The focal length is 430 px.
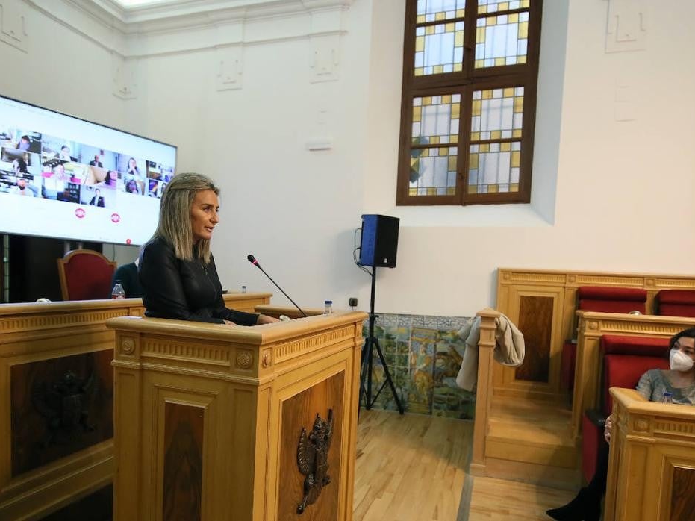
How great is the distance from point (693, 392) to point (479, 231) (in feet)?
6.98

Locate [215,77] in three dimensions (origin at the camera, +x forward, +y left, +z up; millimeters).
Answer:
(4657, 1418, 1971)

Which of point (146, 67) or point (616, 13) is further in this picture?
point (146, 67)

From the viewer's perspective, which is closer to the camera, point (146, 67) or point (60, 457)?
point (60, 457)

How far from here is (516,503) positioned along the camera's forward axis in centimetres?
242

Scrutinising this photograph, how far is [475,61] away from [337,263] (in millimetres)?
2401

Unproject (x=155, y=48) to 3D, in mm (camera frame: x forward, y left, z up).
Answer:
(4853, 2140, 2364)

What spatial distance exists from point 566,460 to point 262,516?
2224mm

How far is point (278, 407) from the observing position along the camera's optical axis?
1263 millimetres

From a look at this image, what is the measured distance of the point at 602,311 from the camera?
3.39m

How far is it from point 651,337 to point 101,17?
573 centimetres

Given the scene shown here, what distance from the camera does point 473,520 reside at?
2.23m

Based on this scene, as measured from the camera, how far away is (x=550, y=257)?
3.73 metres

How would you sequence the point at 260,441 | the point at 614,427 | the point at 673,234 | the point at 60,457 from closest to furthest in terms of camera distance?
1. the point at 260,441
2. the point at 614,427
3. the point at 60,457
4. the point at 673,234

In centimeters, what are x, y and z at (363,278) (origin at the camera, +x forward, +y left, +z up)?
(416, -16, -18)

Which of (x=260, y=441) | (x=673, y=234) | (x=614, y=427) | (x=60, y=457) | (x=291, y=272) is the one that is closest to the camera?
(x=260, y=441)

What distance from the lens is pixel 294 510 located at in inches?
55.2

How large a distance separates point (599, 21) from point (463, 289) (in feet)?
8.38

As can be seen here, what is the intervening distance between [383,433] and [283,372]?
8.04ft

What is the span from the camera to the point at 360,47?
4.17 meters

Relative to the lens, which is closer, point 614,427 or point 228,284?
point 614,427

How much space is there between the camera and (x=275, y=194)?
176 inches

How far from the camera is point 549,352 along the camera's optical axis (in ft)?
12.0
